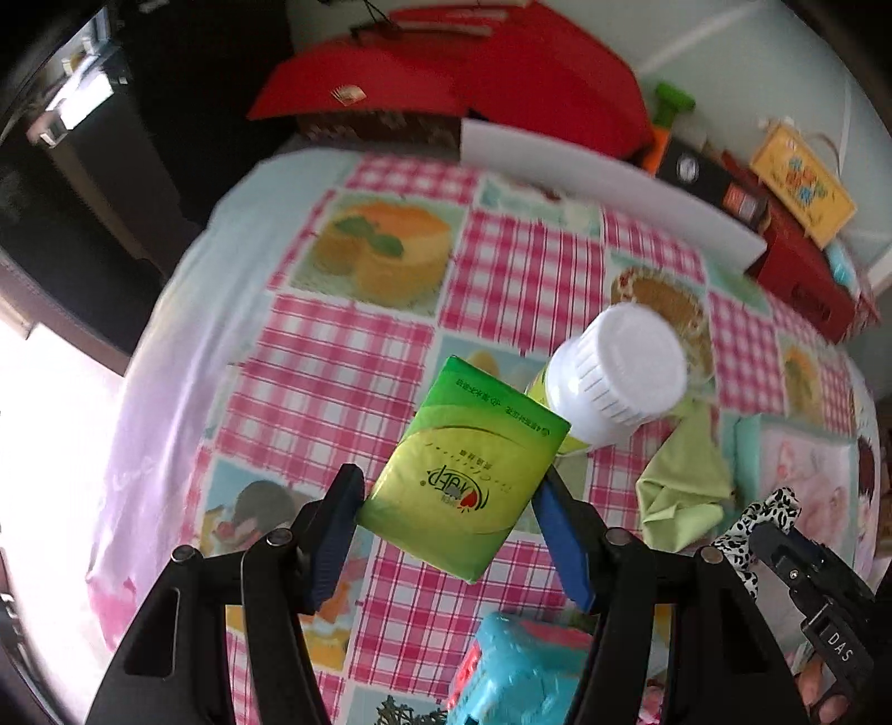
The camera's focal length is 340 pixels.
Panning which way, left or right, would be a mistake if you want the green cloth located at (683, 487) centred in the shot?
left

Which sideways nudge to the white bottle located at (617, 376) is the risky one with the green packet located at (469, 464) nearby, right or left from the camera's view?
left

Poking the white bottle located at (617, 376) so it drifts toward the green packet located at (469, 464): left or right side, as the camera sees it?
right

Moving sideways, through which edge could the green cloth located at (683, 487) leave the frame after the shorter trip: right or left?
right

